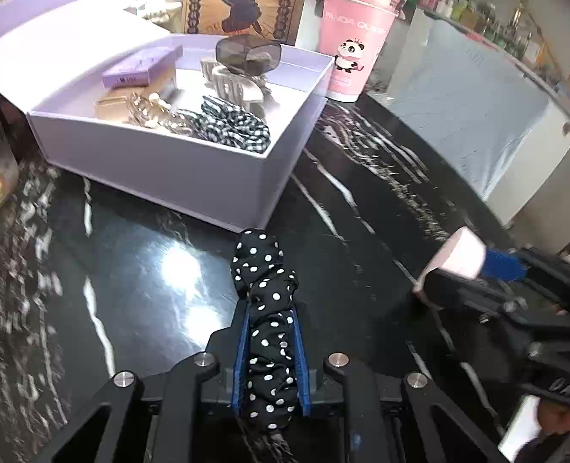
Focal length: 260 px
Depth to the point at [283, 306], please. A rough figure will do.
0.11 metres
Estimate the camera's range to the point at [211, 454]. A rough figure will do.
0.08 metres
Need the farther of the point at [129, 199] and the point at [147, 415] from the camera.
The point at [129, 199]
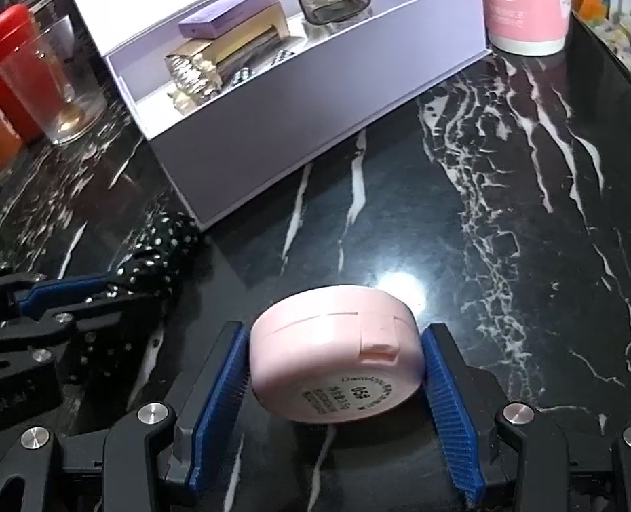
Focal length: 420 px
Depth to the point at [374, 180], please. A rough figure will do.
0.20 metres
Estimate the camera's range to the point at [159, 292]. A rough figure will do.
0.18 metres
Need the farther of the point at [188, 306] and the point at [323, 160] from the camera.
The point at [323, 160]
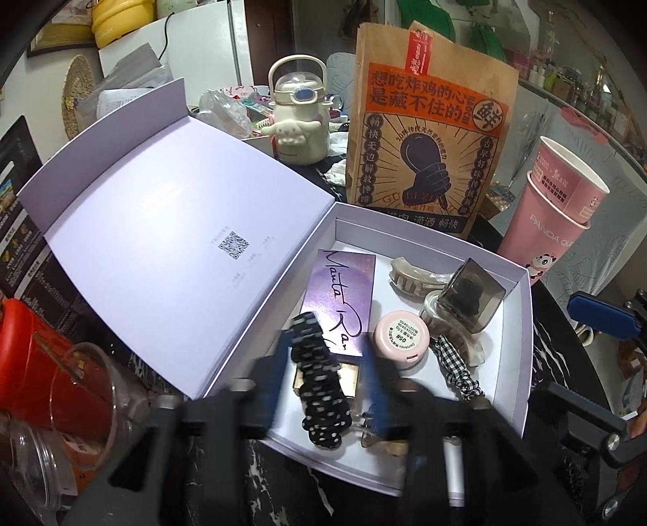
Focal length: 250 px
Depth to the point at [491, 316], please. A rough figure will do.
0.15 metres
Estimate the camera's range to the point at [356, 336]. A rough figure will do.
0.16 metres
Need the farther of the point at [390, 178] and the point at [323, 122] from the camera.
The point at [323, 122]
